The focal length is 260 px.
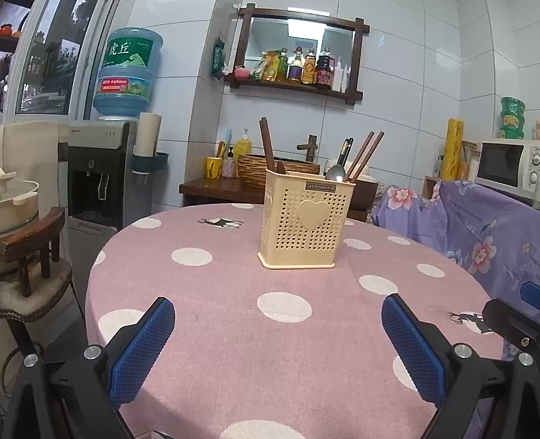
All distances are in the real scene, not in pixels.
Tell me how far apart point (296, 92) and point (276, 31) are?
0.43 m

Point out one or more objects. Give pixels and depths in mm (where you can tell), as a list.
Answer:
- wooden stool (30, 245)
- microwave (509, 162)
- round pink polka-dot table (235, 354): 225 mm
- metal spoon (336, 171): 454 mm
- water dispenser (102, 168)
- cream perforated utensil basket (304, 219): 406 mm

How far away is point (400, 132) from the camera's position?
1.33 m

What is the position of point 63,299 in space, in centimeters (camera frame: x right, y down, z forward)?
(-97.1, 36.5, 88.3)

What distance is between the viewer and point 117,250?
39.0 cm

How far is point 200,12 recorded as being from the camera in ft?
2.90

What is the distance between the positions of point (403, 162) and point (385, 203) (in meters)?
0.55

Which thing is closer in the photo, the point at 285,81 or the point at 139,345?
the point at 139,345

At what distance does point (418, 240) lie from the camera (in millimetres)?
921

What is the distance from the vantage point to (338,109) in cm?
133.4

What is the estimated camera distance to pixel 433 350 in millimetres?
65

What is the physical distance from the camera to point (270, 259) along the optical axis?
41.8cm

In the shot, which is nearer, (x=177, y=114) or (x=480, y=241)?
(x=480, y=241)

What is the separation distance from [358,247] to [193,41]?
3.579 ft

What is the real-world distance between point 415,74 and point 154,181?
62.62 inches

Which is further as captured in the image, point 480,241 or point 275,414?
point 480,241

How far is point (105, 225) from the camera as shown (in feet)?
2.90

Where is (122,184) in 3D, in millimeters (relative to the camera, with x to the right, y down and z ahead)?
(-561, -136, 861)
